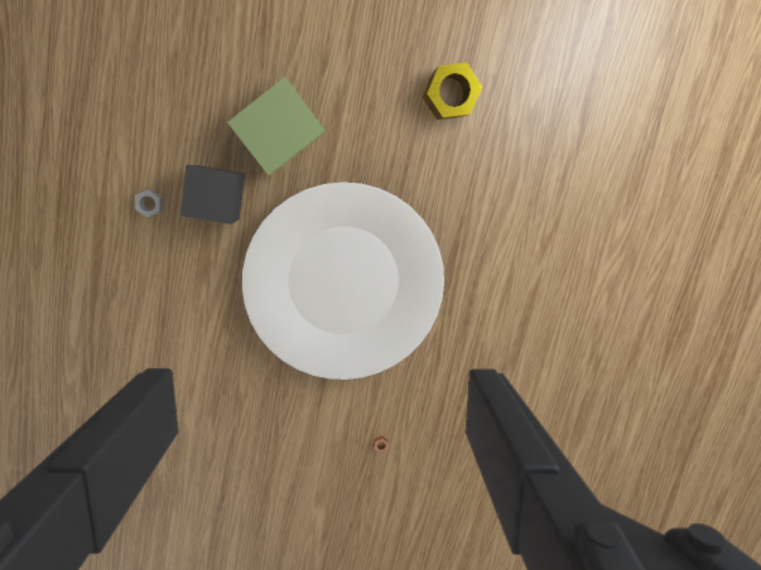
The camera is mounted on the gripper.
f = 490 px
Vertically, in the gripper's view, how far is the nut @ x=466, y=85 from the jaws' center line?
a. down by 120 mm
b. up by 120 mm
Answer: b.
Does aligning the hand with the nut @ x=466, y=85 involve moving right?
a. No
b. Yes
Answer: b.
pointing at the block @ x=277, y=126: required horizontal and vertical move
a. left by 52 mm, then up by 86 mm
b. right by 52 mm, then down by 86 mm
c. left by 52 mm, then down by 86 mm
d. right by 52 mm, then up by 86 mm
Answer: a.
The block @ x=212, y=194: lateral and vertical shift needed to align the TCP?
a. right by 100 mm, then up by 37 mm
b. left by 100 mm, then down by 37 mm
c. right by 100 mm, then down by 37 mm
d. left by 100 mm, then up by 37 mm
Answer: d.
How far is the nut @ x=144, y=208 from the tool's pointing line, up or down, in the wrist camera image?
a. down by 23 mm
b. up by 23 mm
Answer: b.
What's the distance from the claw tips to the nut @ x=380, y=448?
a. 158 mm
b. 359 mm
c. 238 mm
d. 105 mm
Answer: b.
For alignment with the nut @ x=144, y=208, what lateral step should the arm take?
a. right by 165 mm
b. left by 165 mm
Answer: b.
